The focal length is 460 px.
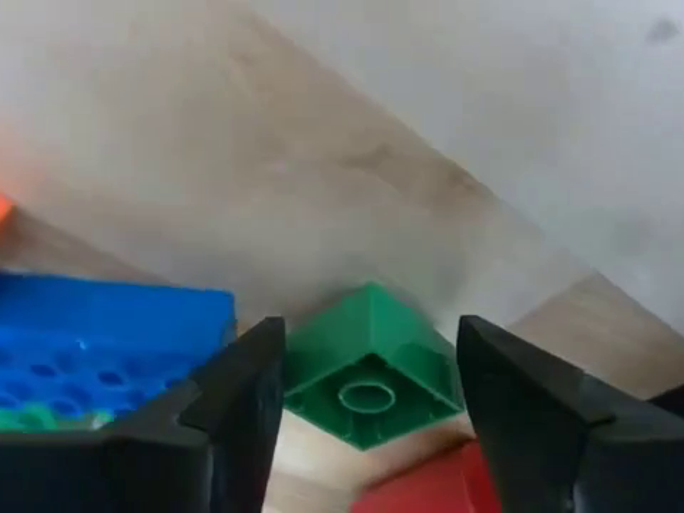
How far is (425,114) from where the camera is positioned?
84 mm

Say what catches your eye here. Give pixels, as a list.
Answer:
- green block (374,366)

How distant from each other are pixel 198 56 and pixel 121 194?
37 millimetres

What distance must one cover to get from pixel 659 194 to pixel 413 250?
0.049 meters

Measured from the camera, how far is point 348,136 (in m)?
0.088

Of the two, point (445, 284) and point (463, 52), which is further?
point (445, 284)

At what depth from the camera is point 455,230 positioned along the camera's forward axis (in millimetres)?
101

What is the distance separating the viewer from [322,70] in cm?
8.0

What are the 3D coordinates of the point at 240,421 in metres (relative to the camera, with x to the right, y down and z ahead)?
(-0.016, 0.026, 0.071)

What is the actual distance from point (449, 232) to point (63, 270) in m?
0.095

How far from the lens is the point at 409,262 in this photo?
0.108 meters

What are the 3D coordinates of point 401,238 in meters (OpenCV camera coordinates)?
(0.013, -0.004, 0.103)

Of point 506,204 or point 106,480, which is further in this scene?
point 506,204

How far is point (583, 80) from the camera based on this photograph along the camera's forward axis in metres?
0.080

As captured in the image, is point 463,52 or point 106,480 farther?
point 463,52

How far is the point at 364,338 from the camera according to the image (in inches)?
3.92

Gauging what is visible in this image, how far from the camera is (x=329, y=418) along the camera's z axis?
0.386 feet

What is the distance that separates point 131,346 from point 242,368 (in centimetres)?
3.9
